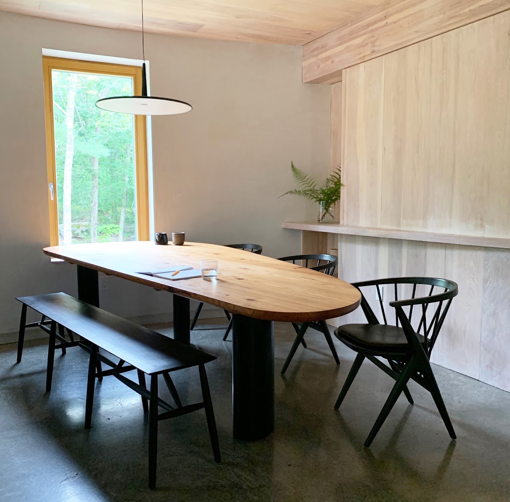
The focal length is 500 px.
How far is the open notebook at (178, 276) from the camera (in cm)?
268.9
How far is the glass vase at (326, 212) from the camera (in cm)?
496.1
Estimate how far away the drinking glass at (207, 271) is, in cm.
264.1
